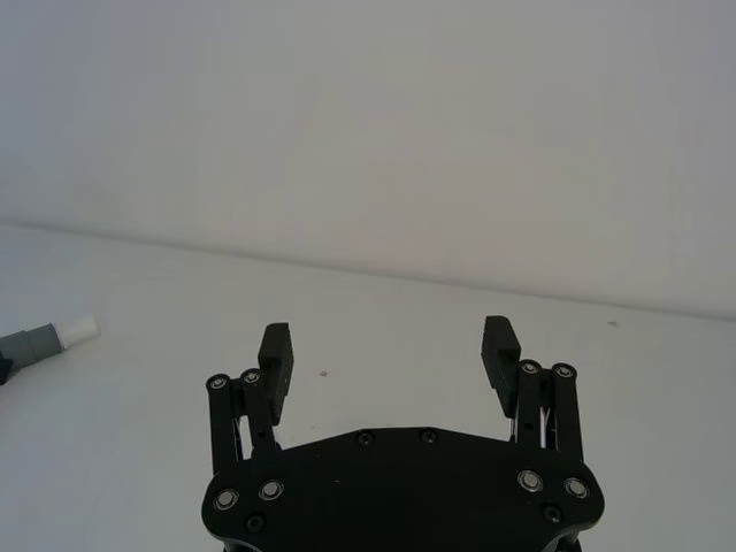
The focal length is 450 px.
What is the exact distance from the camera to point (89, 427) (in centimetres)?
29.6

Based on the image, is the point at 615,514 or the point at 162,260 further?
the point at 162,260

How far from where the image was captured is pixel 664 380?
0.348m

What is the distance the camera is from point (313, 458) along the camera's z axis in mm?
111

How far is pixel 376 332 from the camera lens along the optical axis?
0.394 metres

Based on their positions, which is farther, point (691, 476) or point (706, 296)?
point (706, 296)

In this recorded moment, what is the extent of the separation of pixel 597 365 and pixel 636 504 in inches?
4.80

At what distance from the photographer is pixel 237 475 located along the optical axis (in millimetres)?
108

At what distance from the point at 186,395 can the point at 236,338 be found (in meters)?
0.067

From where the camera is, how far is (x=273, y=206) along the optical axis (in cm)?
46.6

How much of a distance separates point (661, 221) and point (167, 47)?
465 mm

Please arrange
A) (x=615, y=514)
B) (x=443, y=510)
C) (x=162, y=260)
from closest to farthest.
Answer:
1. (x=443, y=510)
2. (x=615, y=514)
3. (x=162, y=260)

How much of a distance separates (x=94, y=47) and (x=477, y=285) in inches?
17.07

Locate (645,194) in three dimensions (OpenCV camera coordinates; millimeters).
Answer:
(232, -68, 377)

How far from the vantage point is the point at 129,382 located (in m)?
0.330

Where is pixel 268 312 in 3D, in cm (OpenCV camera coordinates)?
(-9.2, 3.3, 41.1)

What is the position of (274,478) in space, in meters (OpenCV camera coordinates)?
(-0.023, 0.048, 0.106)

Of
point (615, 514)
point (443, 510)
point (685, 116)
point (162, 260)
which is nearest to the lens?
point (443, 510)

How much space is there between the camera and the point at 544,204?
402 millimetres

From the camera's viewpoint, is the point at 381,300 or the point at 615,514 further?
the point at 381,300

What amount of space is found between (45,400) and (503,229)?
1.285ft

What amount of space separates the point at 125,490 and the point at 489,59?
15.19 inches

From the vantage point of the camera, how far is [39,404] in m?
0.310
